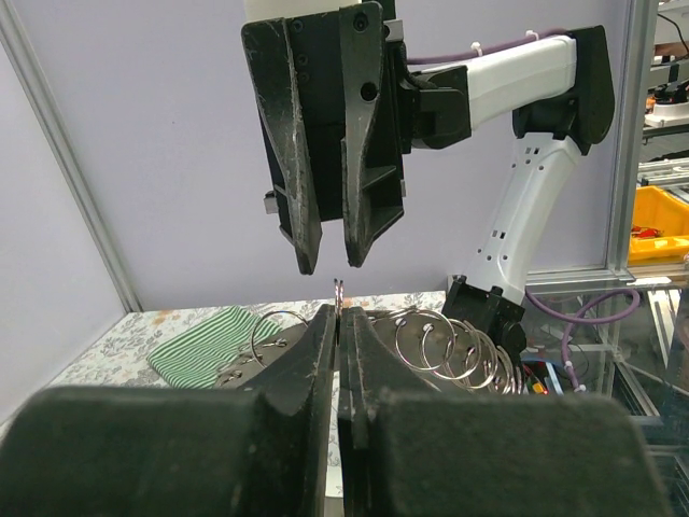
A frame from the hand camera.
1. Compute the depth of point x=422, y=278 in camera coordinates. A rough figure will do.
34 inches
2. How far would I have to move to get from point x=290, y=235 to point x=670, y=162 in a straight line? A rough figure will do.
53 inches
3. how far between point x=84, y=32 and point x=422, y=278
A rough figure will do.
31 inches
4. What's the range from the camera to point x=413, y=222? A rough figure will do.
32 inches
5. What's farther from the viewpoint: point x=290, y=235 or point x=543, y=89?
point x=543, y=89
